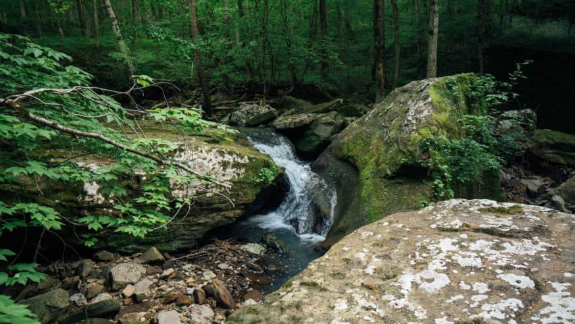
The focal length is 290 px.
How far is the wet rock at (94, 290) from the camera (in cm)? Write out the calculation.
Edges: (85, 290), (103, 290)
Physical size ≈ 28.0 cm
Size in pixels = 103 - 85 = 18 px
Depth = focal length · physical size / size in pixels = 290 · 28.0 / 18 = 451.1 cm
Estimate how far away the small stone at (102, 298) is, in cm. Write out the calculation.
Edges: (89, 302), (113, 296)
Physical size ≈ 37.2 cm
Size in pixels = √((113 - 89)² + (302 - 296)²) = 25 px
Depth = focal length · physical size / size in pixels = 290 · 37.2 / 25 = 431.5 cm
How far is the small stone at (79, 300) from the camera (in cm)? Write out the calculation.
Edges: (69, 300), (87, 300)
Physical size ≈ 26.5 cm
Size in pixels = 87 - 69 = 18 px
Depth = focal length · physical size / size in pixels = 290 · 26.5 / 18 = 426.9 cm
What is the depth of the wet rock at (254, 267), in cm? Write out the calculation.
Edges: (246, 263), (263, 270)
Physical size ≈ 35.7 cm
Size in pixels = √((263 - 246)² + (270 - 263)²) = 18 px
Depth = focal length · physical size / size in pixels = 290 · 35.7 / 18 = 575.2 cm
